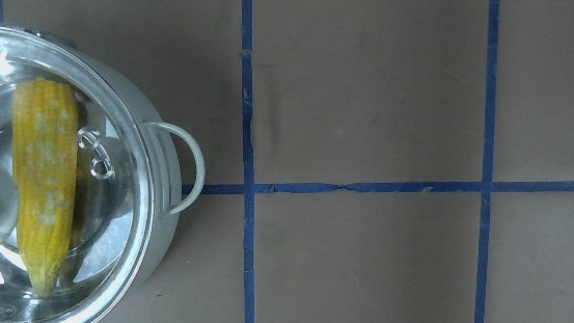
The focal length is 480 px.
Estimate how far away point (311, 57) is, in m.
0.47
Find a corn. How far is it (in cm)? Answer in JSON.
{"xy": [46, 193], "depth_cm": 39.2}
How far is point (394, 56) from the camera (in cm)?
46.3
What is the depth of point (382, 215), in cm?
48.2
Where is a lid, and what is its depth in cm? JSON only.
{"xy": [117, 278], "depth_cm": 36.6}
